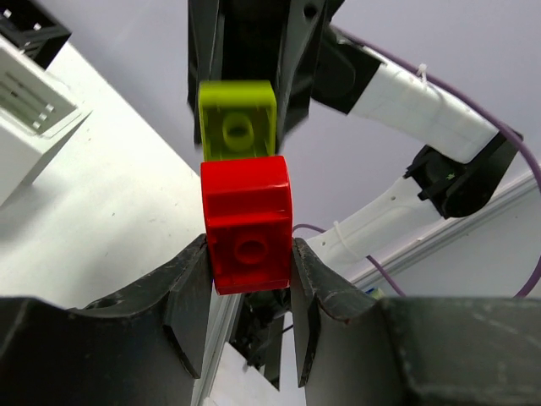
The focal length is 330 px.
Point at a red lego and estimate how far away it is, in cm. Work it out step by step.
Location: (247, 192)
Edge pixels: (207, 229), (292, 221)
Span in pixels = √((292 − 207)² + (229 − 221)²) = 85 px
Actual span ≈ 3.1 cm
Depth = focal length × actual span / span in pixels = 330 × 3.1 / 85 = 12.0 cm
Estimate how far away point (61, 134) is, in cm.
28.6
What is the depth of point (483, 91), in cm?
67.1
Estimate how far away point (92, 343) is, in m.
0.05
